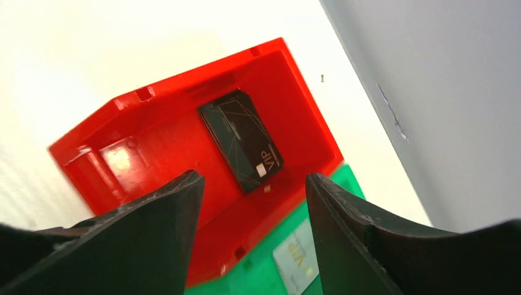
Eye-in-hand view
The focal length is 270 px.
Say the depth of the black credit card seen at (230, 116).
Roughly 0.259 m from the viewpoint.
